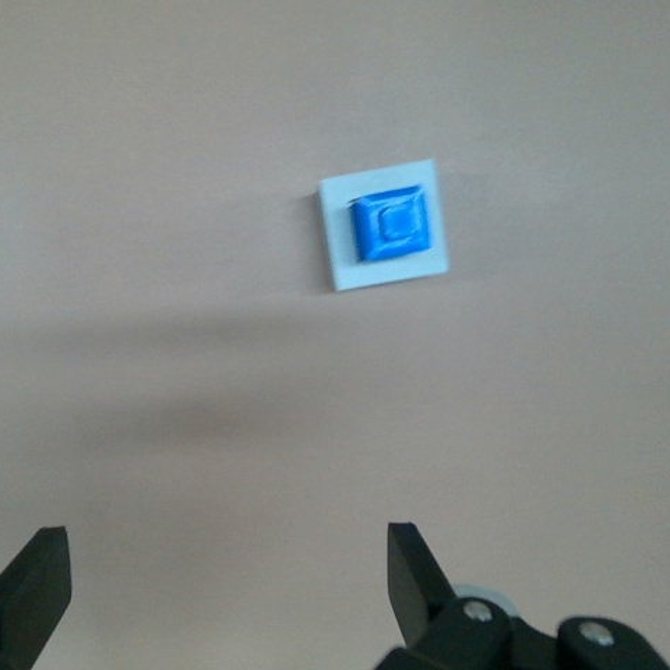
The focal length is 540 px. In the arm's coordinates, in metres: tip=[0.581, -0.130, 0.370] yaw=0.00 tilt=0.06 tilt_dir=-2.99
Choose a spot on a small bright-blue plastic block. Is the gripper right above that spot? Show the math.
Small bright-blue plastic block: at (383, 226)
Where the gripper would land: (283, 337)
Gap right in the picture ≈ 0.082 m
Gap up in the picture ≈ 0.098 m
Picture right, in the arm's axes = (cos(yaw), sin(yaw)) = (cos(0.00), sin(0.00)) = (1.000, 0.000)
Picture up, in the arm's axes = (-sin(yaw), cos(yaw)) = (0.000, 1.000)
Move = gap right · picture right + gap up · picture up = 0.082 · (1.000, 0.000) + 0.098 · (0.000, 1.000) = (0.082, 0.098) m
Goal = tip + move = (0.581, -0.130) + (0.082, 0.098) = (0.663, -0.032) m
Distance to move = √(0.082² + 0.098²) = 0.128 m
Lined up (within 0.02 m)? 0.128 ≥ 0.02, so no
